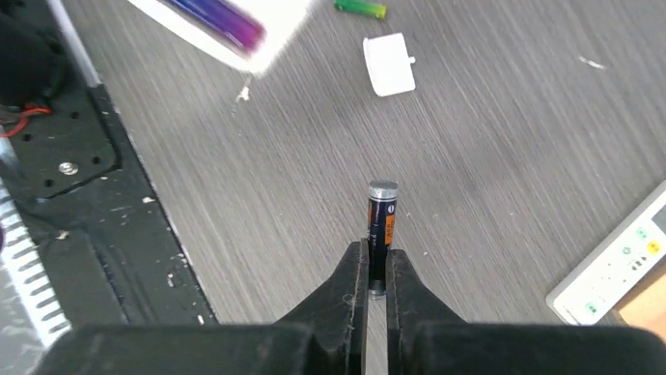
From the image, the width of the small white plastic cover at [388, 60] is estimated at 4 cm.
The camera is separated from the green battery at [346, 3] by 34 cm.
The small white plastic cover at [388, 60] lies at roughly 35 cm from the camera.
